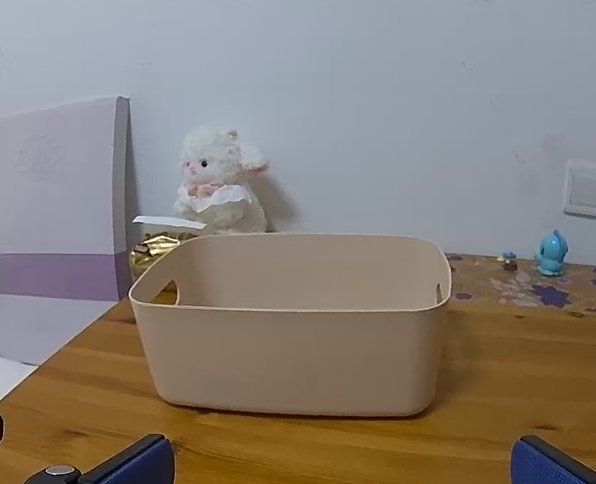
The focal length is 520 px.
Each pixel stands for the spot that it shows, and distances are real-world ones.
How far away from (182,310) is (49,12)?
2.909ft

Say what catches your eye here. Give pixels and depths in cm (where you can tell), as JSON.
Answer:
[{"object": "beige plastic bin", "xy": [293, 320], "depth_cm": 42.9}, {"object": "wooden table", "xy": [529, 422]}, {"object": "gold foil pack", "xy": [152, 250]}, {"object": "small blue figurine", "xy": [553, 252], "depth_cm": 77.3}, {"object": "white plush lamb", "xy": [215, 190], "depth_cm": 86.1}]

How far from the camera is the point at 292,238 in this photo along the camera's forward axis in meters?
0.628

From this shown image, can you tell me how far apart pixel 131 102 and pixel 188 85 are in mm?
130

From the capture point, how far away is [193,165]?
0.865 meters

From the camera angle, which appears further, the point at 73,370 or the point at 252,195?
the point at 252,195

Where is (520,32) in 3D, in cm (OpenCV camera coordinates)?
(34.7, -35.4, 76.1)

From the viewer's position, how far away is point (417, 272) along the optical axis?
60.2cm

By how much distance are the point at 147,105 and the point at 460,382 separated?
0.769m

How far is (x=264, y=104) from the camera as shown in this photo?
3.012ft

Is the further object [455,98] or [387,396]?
[455,98]

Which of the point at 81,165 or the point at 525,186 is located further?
the point at 81,165

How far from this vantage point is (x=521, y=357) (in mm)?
559

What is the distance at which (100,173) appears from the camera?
96.3cm

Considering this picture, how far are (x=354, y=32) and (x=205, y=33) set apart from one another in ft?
0.884

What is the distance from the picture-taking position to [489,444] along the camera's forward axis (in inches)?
16.67

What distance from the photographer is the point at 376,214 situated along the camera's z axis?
3.033 feet

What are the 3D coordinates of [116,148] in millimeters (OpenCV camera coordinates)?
(-347, -186, 966)
